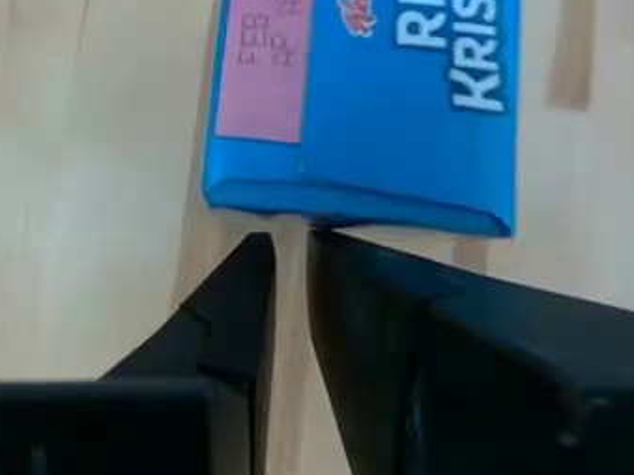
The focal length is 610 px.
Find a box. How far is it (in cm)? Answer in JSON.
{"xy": [361, 133], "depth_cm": 8.8}
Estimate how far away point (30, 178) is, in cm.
20.5
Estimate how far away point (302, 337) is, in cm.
20.1
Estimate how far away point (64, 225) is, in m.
0.203
